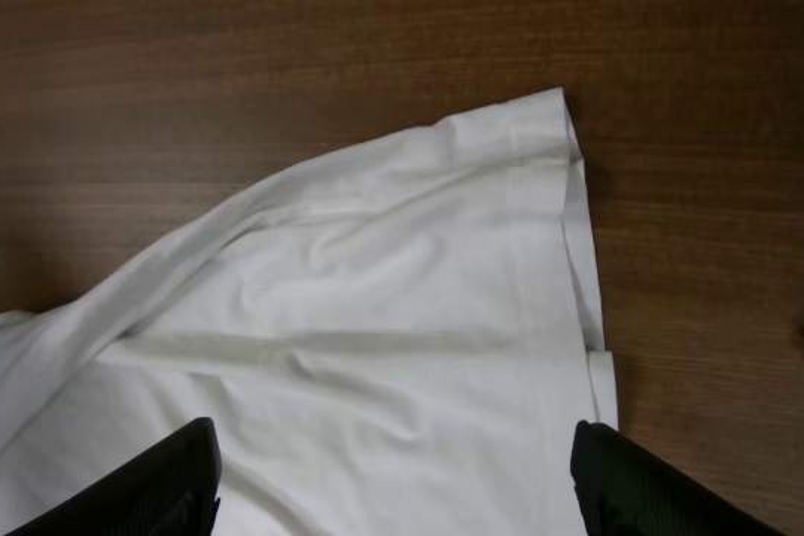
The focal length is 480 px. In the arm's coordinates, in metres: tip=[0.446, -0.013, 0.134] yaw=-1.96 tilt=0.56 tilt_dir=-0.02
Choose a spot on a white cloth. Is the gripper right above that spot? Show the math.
White cloth: pixel (359, 317)
Spot straight below the gripper: (473, 364)
Offset right in the image ≈ -0.059 m
Offset up in the image ≈ 0.022 m
Image right, in the arm's axes = (cos(yaw), sin(yaw)) = (cos(-1.96), sin(-1.96)) = (-0.379, -0.925)
Image up, in the arm's axes = (-sin(yaw), cos(yaw)) = (0.925, -0.379)
Move = offset right × image right + offset up × image up = -0.059 × (-0.379, -0.925) + 0.022 × (0.925, -0.379) = (0.043, 0.046) m
Target = tip + move = (0.446, -0.013) + (0.043, 0.046) = (0.489, 0.033) m
Length of the move = √(0.043² + 0.046²) = 0.063 m
Lined up (within 0.02 m)? 0.063 ≥ 0.02, so no
